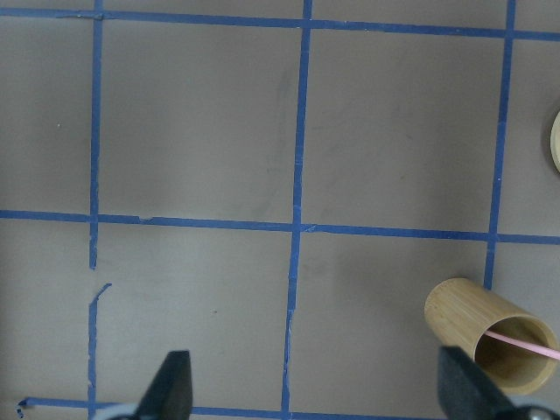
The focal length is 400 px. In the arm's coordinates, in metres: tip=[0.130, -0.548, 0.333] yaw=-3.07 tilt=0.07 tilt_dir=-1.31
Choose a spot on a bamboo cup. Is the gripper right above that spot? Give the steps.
Bamboo cup: at (461, 310)
Spot straight below the gripper: (296, 250)
Gap right in the picture ~ 0.168 m
Gap up in the picture ~ -0.055 m
Picture right, in the arm's axes = (cos(yaw), sin(yaw)) = (cos(-3.07), sin(-3.07)) = (-0.997, -0.072)
Picture up, in the arm's axes = (-sin(yaw), cos(yaw)) = (0.072, -0.997)
Move = gap right * picture right + gap up * picture up = 0.168 * (-0.997, -0.072) + (-0.055) * (0.072, -0.997) = (-0.171, 0.043) m
New position = tip + move = (0.130, -0.548) + (-0.171, 0.043) = (-0.041, -0.505) m
Length of the move = sqrt((-0.171)**2 + 0.043**2) = 0.176 m
Lined up (within 0.02 m)? 0.176 >= 0.02, so no
